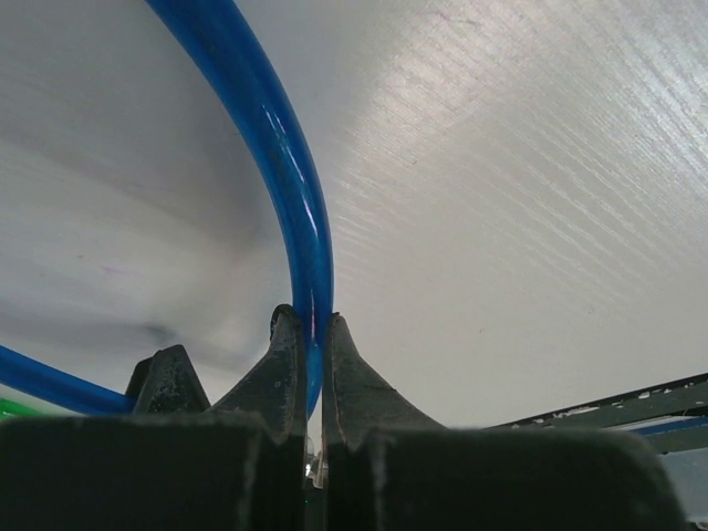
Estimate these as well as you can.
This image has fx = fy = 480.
Camera-to-point at column 554, row 417 range (centimetres)? Format: JSON
=> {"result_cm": 30.1}
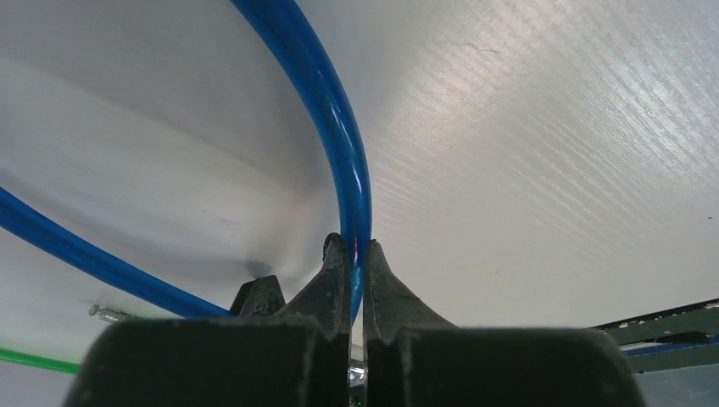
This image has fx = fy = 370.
Camera-to-point at column 544, row 117 range (centimetres)? Format: JSON
=> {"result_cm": 11.7}
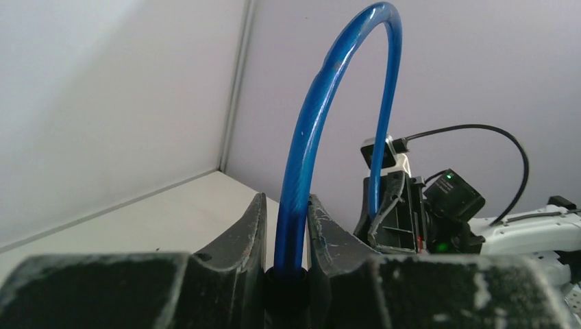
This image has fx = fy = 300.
Camera-to-point at column 120, row 197 range (centimetres)? Format: JSON
=> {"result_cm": 77.2}
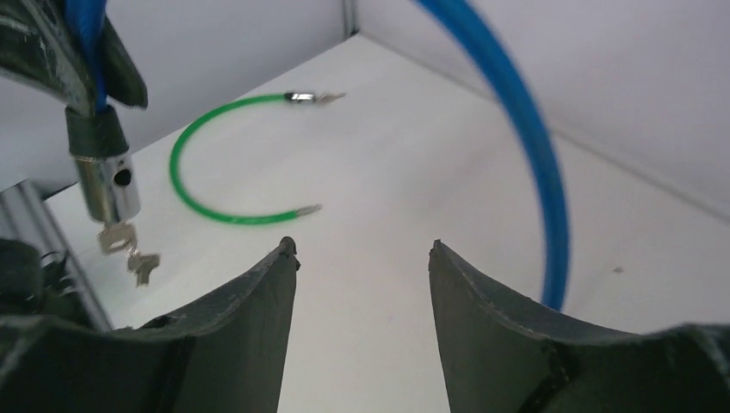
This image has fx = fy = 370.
Camera-to-point at column 568, row 158 range (centimetres)? Format: JSON
=> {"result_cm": 61.2}
